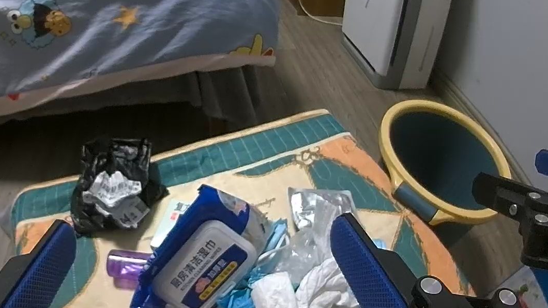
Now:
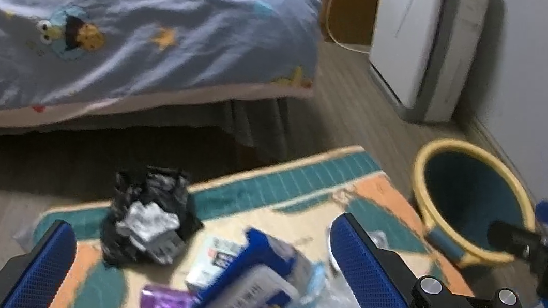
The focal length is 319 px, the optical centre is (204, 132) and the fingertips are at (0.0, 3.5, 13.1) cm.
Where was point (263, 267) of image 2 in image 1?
[216, 222]
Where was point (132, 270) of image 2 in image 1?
[101, 237]
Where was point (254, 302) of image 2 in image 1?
[210, 258]
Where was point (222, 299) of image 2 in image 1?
[180, 257]
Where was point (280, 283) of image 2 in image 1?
[234, 238]
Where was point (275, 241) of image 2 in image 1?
[227, 196]
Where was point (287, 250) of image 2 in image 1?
[238, 204]
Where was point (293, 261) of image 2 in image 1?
[245, 215]
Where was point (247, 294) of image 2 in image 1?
[202, 251]
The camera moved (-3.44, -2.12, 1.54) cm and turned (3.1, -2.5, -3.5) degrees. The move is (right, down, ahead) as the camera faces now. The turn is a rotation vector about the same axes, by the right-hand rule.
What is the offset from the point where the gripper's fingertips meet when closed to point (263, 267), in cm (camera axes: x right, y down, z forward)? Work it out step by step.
Match in image 1: (216, 222)
Lens distortion: too large to triangulate
Depth ≈ 25.4 cm
Right of the camera ≈ 5.0 cm
Down from the camera ≈ 11.6 cm
From the fingertips = (right, down, depth) - fingertips = (5.0, 11.6, 25.4) - (0.0, 3.5, 13.1) = (5.0, 8.1, 12.3) cm
Would the fingertips close on that exact spot? no
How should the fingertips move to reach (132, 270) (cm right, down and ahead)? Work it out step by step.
Match in image 1: (101, 237)
Lens distortion: too large to triangulate
Depth ≈ 35.0 cm
Right of the camera ≈ -8.7 cm
Down from the camera ≈ 16.5 cm
From the fingertips = (right, down, depth) - fingertips = (-8.7, 16.5, 35.0) - (0.0, 3.5, 13.1) = (-8.7, 13.0, 21.9) cm
Would the fingertips close on that exact spot? no
